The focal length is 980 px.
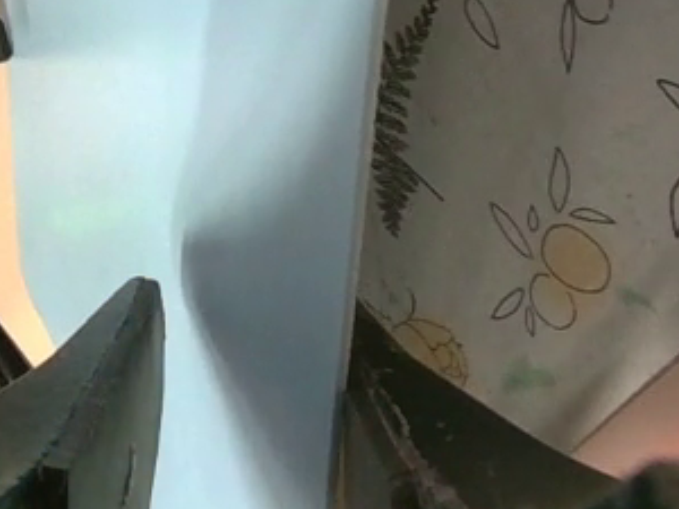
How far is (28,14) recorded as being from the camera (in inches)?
9.73

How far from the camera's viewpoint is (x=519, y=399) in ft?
0.598

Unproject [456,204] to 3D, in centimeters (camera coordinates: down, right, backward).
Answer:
(-0.9, 2.0, -17.8)

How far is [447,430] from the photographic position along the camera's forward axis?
3.48 inches

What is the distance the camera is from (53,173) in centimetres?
26.5

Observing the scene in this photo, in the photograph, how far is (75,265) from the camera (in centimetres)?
26.8

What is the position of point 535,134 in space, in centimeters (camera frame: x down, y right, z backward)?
(-1.9, 3.1, -16.0)

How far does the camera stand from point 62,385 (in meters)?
0.097

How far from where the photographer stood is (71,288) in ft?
0.906

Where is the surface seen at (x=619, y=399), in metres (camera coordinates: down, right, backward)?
(0.023, 0.044, -0.164)

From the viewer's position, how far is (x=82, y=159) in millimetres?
243

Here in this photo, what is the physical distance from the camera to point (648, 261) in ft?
0.501
